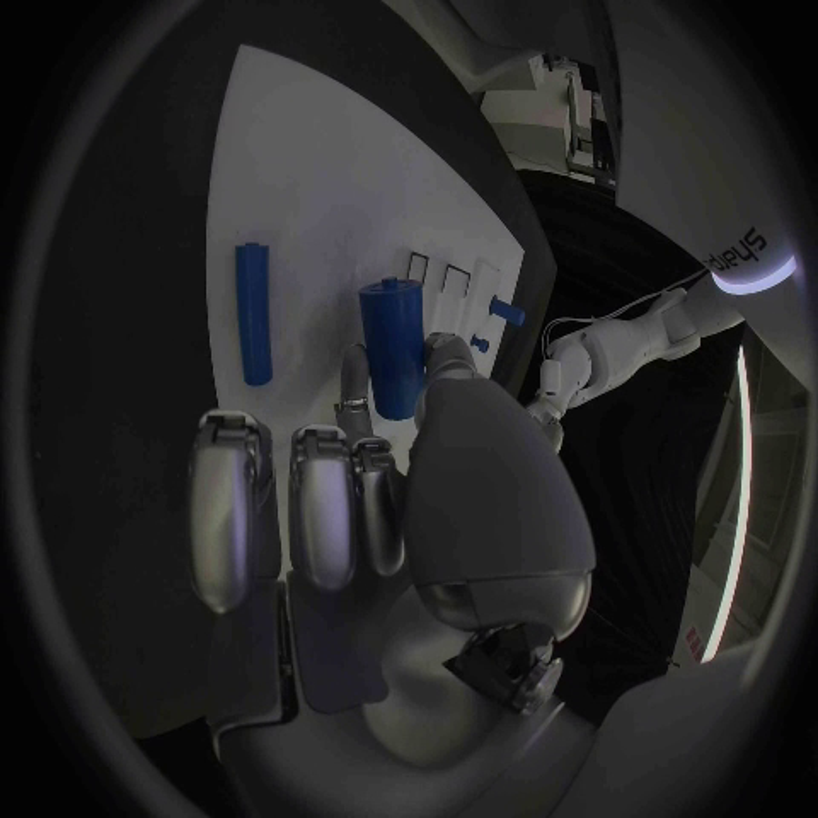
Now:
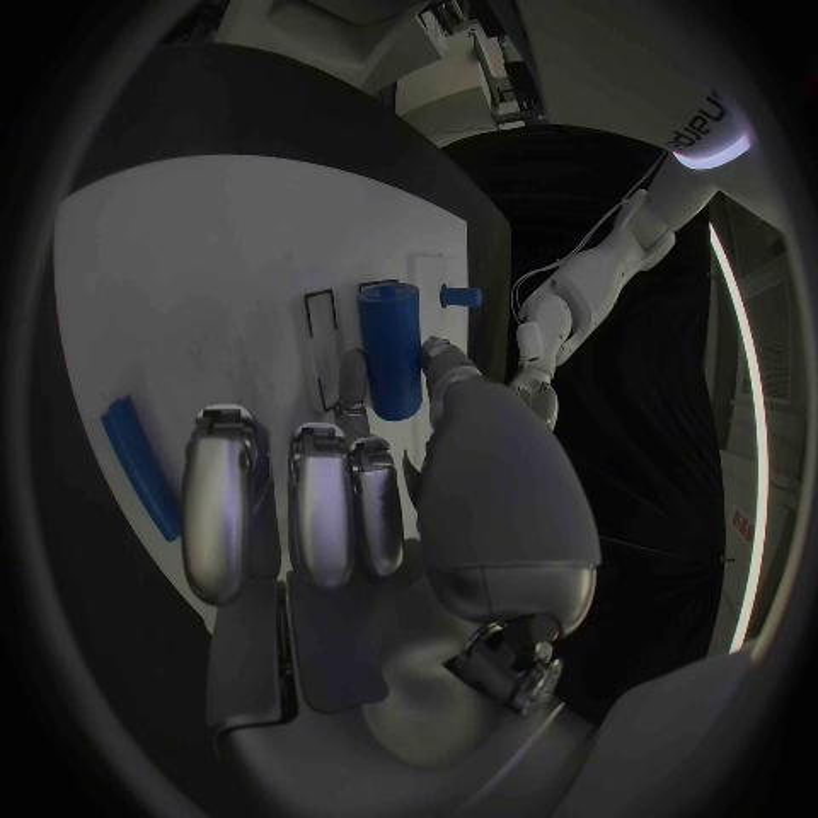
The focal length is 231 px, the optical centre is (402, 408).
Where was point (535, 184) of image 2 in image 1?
[590, 242]
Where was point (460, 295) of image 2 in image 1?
[507, 310]
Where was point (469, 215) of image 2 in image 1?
[527, 244]
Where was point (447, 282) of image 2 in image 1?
[498, 294]
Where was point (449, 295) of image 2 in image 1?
[497, 306]
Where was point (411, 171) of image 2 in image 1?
[496, 191]
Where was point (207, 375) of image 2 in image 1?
[322, 269]
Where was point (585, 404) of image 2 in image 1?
[580, 461]
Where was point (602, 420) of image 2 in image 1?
[592, 482]
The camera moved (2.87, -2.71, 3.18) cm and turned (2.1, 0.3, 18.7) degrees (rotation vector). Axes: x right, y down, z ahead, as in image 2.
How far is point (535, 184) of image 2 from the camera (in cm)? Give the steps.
In image 1: (590, 242)
Lens distortion: too large to triangulate
Estimated depth ≈ 78.8 cm
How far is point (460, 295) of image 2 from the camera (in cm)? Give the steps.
In image 1: (507, 310)
Lens distortion: too large to triangulate
Estimated depth ≈ 22.5 cm
